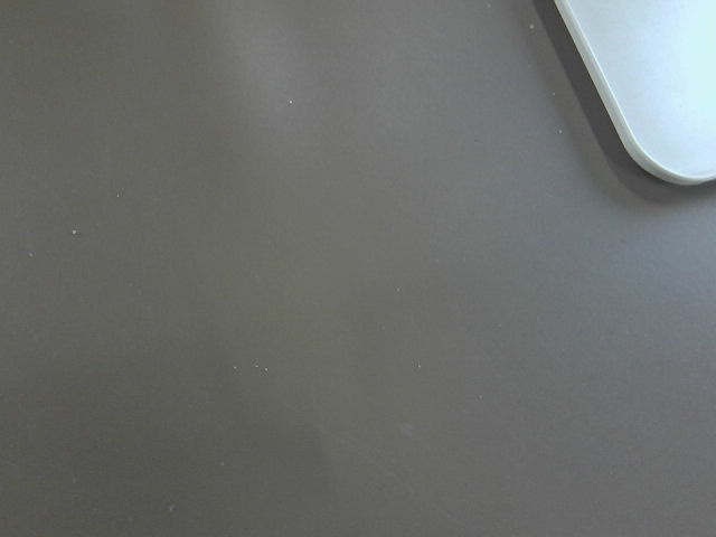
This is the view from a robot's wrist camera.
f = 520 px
- distance from camera to the spot at pixel [399, 131]: 0.286 meters
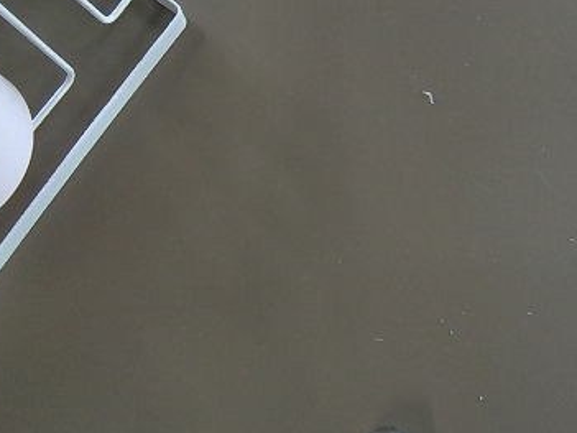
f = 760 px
- distance from camera to the spot at pixel [64, 125]: 0.388 meters
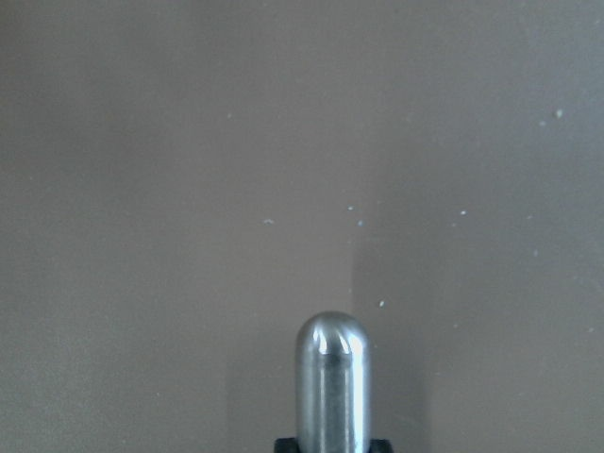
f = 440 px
- distance from camera to the spot at pixel [430, 163]: 0.166 meters
